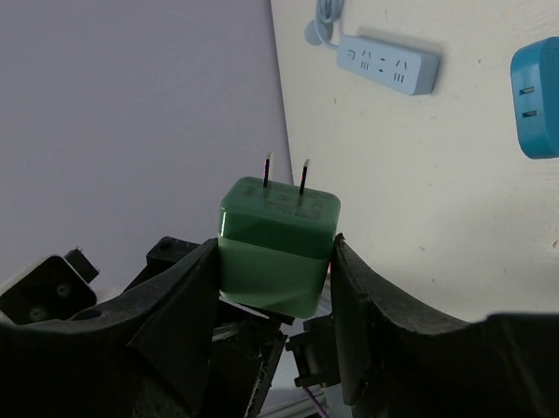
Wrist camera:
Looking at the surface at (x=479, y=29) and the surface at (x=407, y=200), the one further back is the surface at (x=407, y=200).
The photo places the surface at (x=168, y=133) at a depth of 29.0 in.
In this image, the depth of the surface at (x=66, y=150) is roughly 26.6 in.
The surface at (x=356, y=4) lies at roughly 20.0 in from the camera.
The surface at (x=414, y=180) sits 17.9 in from the camera.
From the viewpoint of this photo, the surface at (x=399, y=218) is 19.3 in away.
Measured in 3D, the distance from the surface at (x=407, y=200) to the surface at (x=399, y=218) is 1.2 in.
